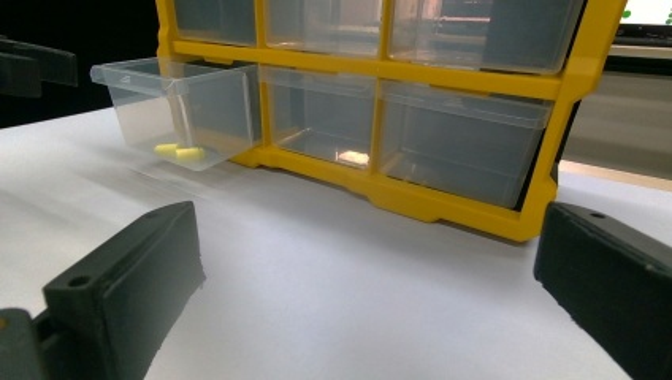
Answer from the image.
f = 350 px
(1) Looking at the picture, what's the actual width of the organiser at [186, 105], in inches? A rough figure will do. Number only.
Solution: 5
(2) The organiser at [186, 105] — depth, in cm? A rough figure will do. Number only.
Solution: 27
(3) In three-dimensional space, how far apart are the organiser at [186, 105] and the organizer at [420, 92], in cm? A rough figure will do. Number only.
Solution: 18
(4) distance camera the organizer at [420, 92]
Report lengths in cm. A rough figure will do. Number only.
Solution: 24
